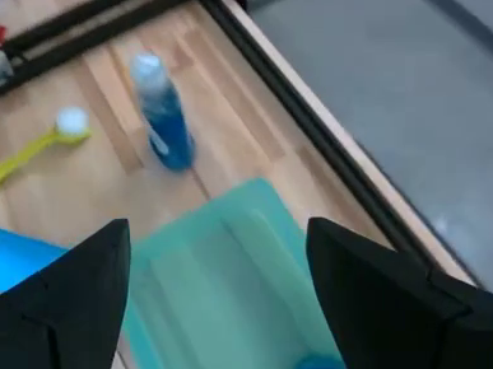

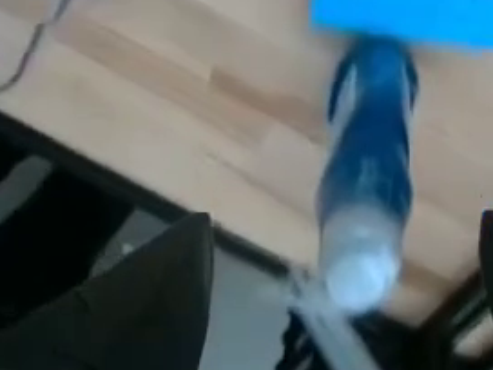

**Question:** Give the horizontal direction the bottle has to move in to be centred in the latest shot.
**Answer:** left

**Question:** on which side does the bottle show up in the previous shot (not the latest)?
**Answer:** left

